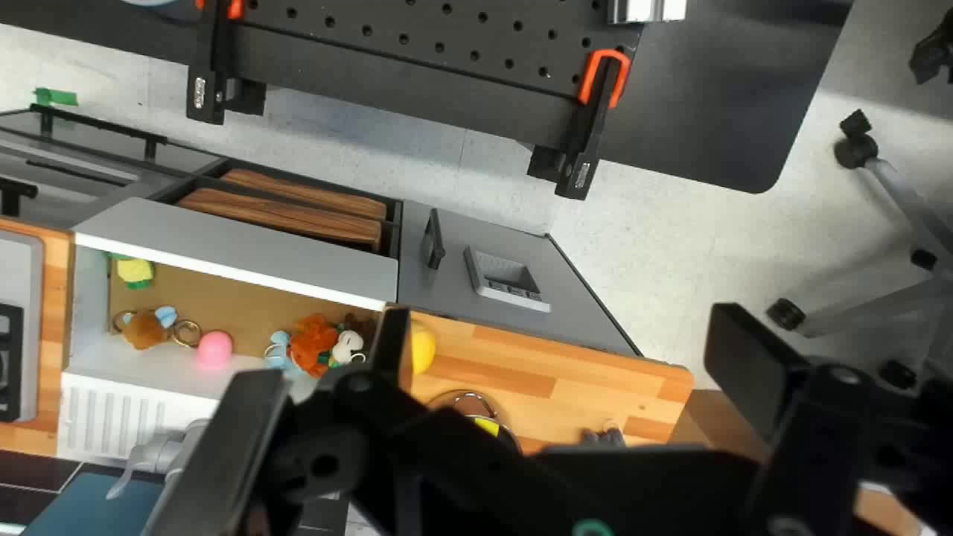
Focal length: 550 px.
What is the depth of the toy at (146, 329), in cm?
68.4
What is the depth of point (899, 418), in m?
0.11
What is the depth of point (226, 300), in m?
0.68
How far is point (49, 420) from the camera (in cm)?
60.7
